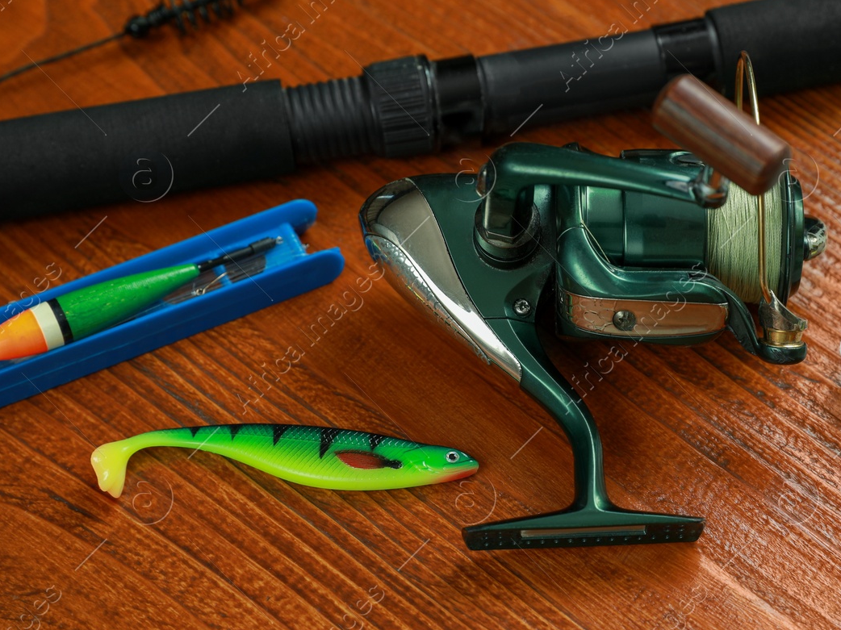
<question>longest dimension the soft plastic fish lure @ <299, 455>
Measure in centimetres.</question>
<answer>10.4 centimetres</answer>
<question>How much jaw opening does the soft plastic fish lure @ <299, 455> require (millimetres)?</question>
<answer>15 millimetres</answer>
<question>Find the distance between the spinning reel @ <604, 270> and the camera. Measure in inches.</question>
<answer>16.7 inches</answer>
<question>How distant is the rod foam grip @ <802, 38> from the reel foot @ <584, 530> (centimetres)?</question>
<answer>17.9 centimetres</answer>
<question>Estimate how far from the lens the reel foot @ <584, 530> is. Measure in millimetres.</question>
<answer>425 millimetres</answer>
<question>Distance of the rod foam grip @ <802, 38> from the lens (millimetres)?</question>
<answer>507 millimetres</answer>
